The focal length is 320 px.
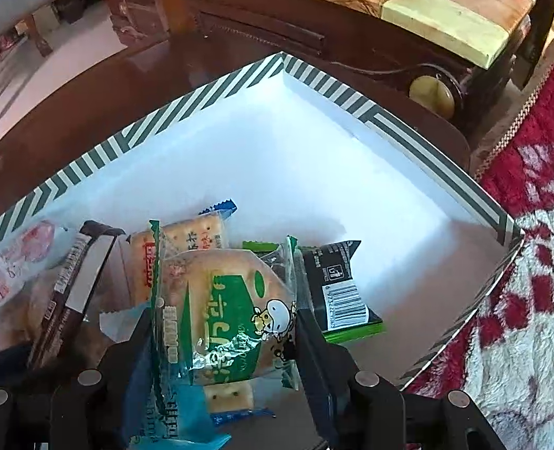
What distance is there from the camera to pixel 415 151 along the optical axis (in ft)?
0.625

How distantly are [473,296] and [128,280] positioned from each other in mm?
194

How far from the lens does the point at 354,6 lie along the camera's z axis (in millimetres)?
388

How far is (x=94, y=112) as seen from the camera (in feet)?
0.933

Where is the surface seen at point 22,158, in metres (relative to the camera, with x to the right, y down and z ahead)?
(-0.266, -0.077, 0.262)

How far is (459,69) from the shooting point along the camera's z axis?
0.363 meters

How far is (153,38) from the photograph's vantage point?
0.362m

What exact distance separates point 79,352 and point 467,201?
225mm

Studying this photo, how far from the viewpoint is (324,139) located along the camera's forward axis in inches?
8.95

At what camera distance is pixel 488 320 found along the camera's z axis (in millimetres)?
169

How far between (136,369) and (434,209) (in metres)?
0.189

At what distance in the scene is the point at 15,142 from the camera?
279mm

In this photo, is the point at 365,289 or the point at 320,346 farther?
the point at 365,289

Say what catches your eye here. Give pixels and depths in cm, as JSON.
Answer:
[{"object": "round cake", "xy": [230, 307], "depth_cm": 10.4}, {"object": "dark green pack", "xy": [341, 292], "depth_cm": 13.7}, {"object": "brown bar", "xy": [78, 286], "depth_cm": 12.8}]

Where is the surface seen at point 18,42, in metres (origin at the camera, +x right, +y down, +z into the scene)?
(-2.004, -1.554, 1.679)

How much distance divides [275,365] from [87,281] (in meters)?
0.094

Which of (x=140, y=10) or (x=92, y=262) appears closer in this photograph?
(x=92, y=262)

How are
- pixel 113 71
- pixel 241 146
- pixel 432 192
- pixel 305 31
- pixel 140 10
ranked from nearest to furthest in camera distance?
pixel 432 192
pixel 241 146
pixel 113 71
pixel 305 31
pixel 140 10
